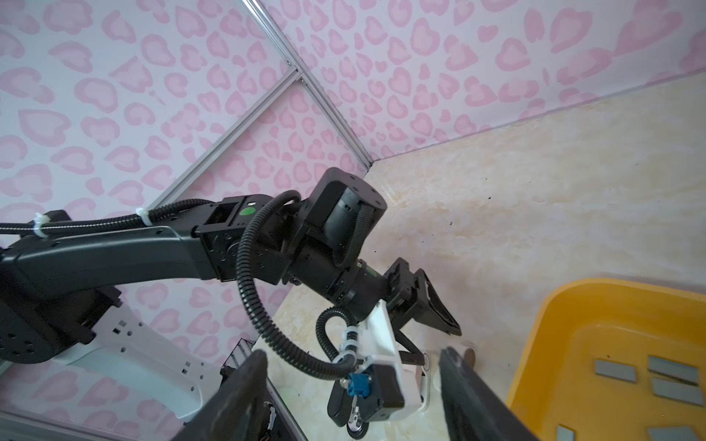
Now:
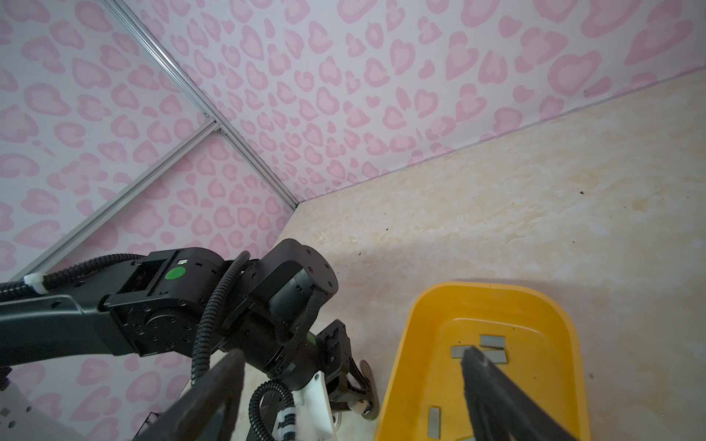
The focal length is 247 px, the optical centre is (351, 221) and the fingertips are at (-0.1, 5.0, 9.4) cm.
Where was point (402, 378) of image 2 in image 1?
[526, 389]
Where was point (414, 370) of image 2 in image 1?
[540, 378]
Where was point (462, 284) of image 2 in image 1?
[623, 283]
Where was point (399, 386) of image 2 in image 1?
[523, 397]
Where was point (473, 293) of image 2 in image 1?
[641, 297]
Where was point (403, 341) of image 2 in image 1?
[530, 345]
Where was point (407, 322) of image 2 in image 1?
[537, 322]
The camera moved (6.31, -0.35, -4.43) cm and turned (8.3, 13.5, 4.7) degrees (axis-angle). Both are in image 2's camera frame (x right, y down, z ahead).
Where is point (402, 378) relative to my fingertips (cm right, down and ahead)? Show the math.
Match in image 1: (526, 389)
Lens distortion: small
Corrected for the turn = (526, 389) rotated by (-8.3, -13.5, -4.7) degrees = (476, 406)
Disparity in x = 476 - 402 = 74 px
Pixels from centre = 476 - 351 = 125 px
Depth = (focal length * move right - pixels from centre * move ahead) / disparity = (247 * 6.31 - 125 * (-4.43)) / 74 = (1558.57 - (-553.75)) / 74 = 2112.32 / 74 = 28.5 cm
Right of the camera ≈ 5.9 cm
Down from the camera ≈ 17.0 cm
From the fingertips = (right, down, depth) - fingertips = (5.9, 17.0, 28.5) - (-0.1, 5.0, 9.4) = (6.0, 12.0, 19.1) cm
Between the fingers? no
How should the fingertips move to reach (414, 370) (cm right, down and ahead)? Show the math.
Match in image 1: (540, 378)
Lens distortion: small
Corrected for the turn = (540, 378) rotated by (-8.3, -13.5, -4.7) degrees = (486, 391)
Disparity in x = 486 - 414 = 72 px
Pixels from centre = 486 - 351 = 135 px
Depth = (focal length * move right - pixels from centre * move ahead) / disparity = (247 * 6.31 - 135 * (-4.43)) / 72 = (1558.57 - (-598.05)) / 72 = 2156.62 / 72 = 30.0 cm
Right of the camera ≈ 7.7 cm
Down from the camera ≈ 17.0 cm
From the fingertips = (right, down, depth) - fingertips = (7.7, 17.0, 30.0) - (-0.1, 5.0, 9.4) = (7.8, 12.0, 20.6) cm
Between the fingers? no
